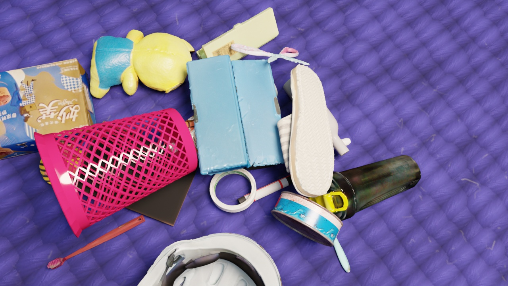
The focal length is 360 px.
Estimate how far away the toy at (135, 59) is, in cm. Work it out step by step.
Edges: (90, 66), (192, 58)
Actual size ≈ 21.4 cm
Apparent size = √((192 - 90)² + (66 - 58)²) = 102 px
Distance from the camera = focal length × actual size / apparent size = 360 × 21.4 / 102 = 75.5 cm
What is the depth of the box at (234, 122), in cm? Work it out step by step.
Edges: (228, 55), (241, 168)
Actual size ≈ 21.7 cm
Apparent size = √((241 - 228)² + (168 - 55)²) = 114 px
Distance from the camera = focal length × actual size / apparent size = 360 × 21.7 / 114 = 68.5 cm
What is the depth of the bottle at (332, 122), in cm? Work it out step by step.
Edges: (288, 79), (349, 150)
Actual size ≈ 20.0 cm
Apparent size = √((349 - 288)² + (150 - 79)²) = 94 px
Distance from the camera = focal length × actual size / apparent size = 360 × 20.0 / 94 = 76.6 cm
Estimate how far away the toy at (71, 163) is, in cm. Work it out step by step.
Edges: (41, 174), (82, 149)
Actual size ≈ 9.5 cm
Apparent size = √((82 - 41)² + (174 - 149)²) = 48 px
Distance from the camera = focal length × actual size / apparent size = 360 × 9.5 / 48 = 71.2 cm
